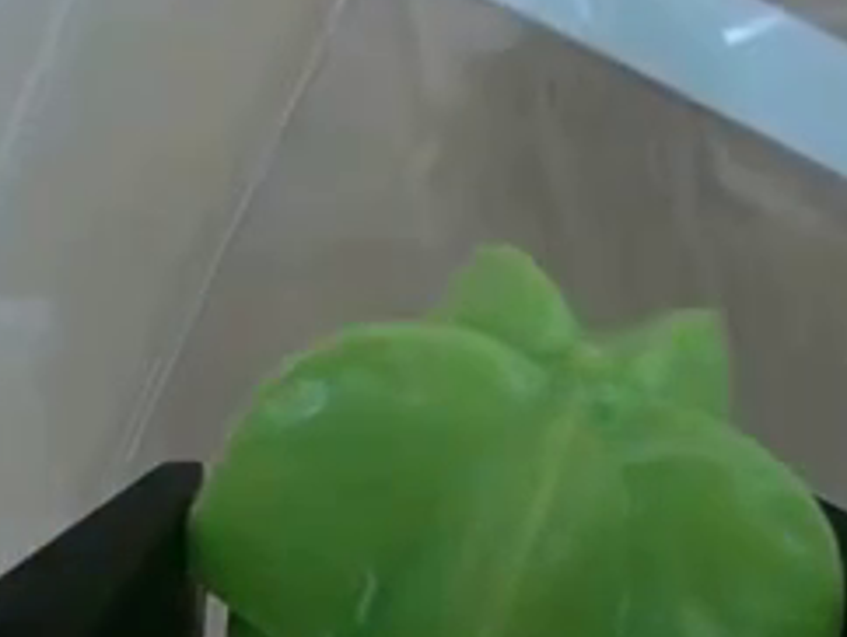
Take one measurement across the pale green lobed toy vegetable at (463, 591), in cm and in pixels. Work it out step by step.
True size: about 4.6 cm
Endpoints: (211, 591), (841, 591)
Size in the image = 841 - 211 = 630 px
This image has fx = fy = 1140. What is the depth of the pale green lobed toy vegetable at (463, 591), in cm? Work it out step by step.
Distance from the camera = focal length * true size / size in the image = 1140 * 4.6 / 630 = 8.3 cm
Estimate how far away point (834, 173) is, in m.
0.121
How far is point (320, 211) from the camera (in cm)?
13.1
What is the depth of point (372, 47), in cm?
12.7
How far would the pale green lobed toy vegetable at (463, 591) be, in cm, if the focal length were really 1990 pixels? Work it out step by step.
Distance from the camera = focal length * true size / size in the image = 1990 * 4.6 / 630 = 14.5 cm
